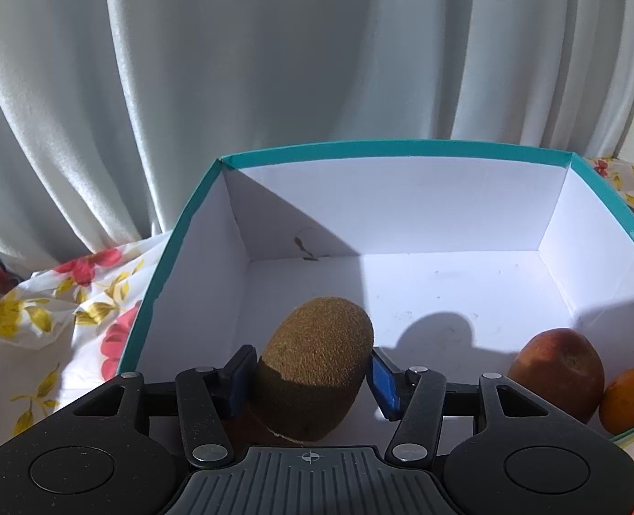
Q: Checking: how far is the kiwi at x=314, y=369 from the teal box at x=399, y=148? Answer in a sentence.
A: Measured in 3D, the distance from the kiwi at x=314, y=369 to the teal box at x=399, y=148 is 0.168 m.
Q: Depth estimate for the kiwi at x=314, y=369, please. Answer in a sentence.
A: The depth at the kiwi at x=314, y=369 is 0.116 m.
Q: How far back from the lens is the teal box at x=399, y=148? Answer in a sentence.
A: From the viewpoint of this photo, the teal box at x=399, y=148 is 0.223 m away.
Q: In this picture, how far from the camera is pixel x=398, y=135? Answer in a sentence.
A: The distance from the camera to pixel x=398, y=135 is 0.354 m.
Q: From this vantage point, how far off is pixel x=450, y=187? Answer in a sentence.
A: From where the picture was taken, pixel x=450, y=187 is about 0.240 m away.
